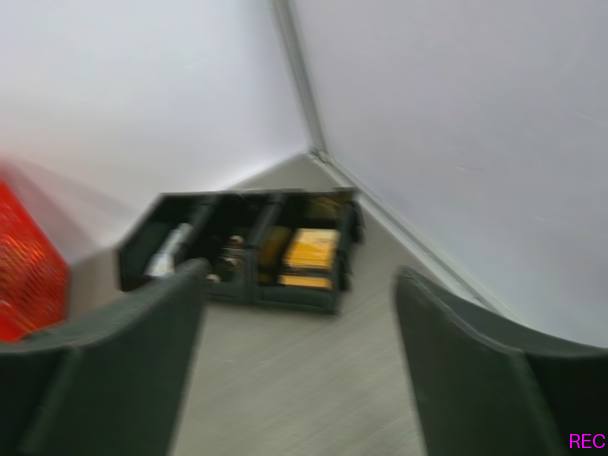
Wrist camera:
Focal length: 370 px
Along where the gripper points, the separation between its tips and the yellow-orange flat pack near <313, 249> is 24.9 centimeters.
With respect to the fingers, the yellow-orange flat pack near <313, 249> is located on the right.
